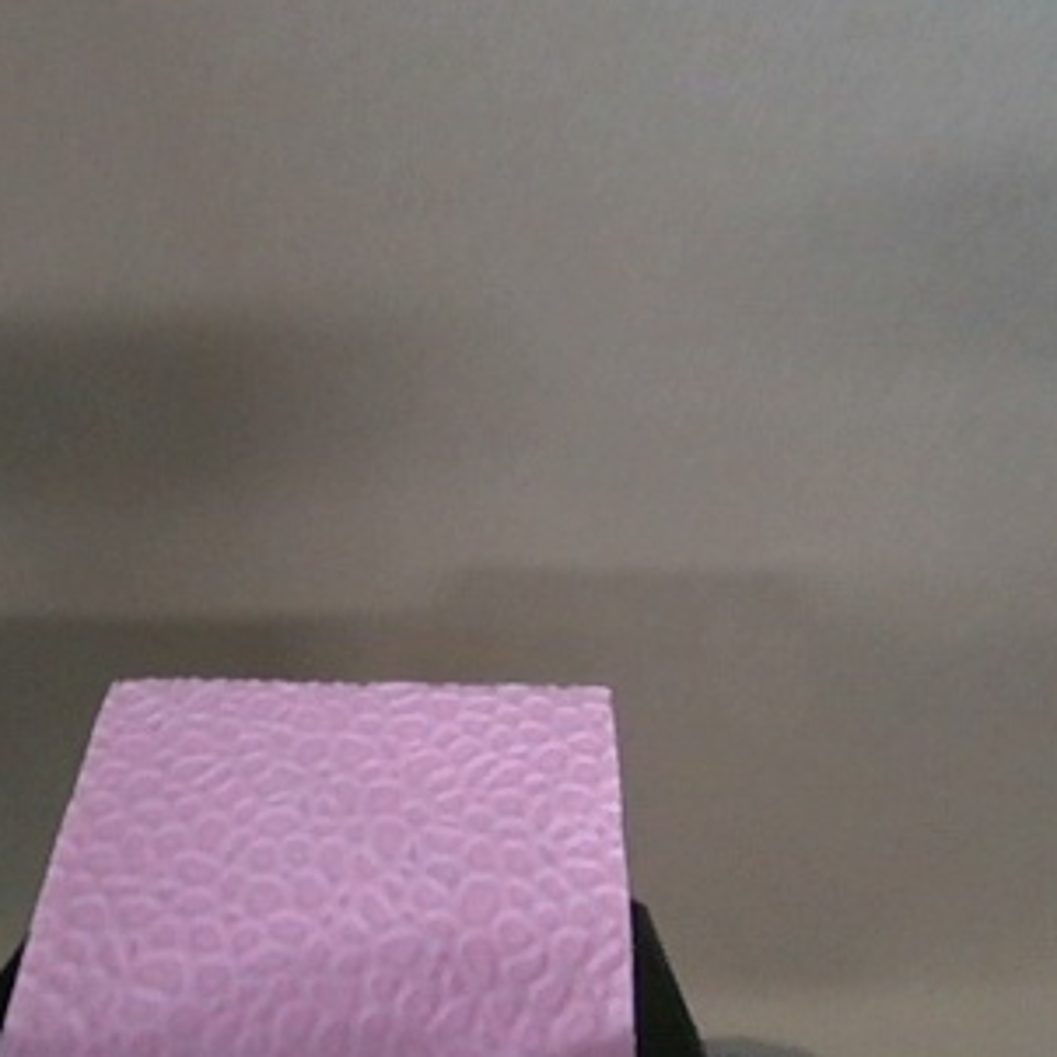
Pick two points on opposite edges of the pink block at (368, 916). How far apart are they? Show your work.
True span ≈ 5.6 cm
Opposite edges: (36, 912), (627, 920)
Span in the image = sqrt((627 - 36)^2 + (920 - 912)^2) = 591 px
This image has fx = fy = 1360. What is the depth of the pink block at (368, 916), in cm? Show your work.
Depth = focal length * true span / span in the image = 1360 * 5.6 / 591 = 12.9 cm
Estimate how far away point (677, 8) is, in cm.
20.6
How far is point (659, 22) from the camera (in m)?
0.21
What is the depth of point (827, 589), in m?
0.23
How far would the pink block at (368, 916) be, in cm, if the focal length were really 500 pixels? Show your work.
Depth = focal length * true span / span in the image = 500 * 5.6 / 591 = 4.7 cm
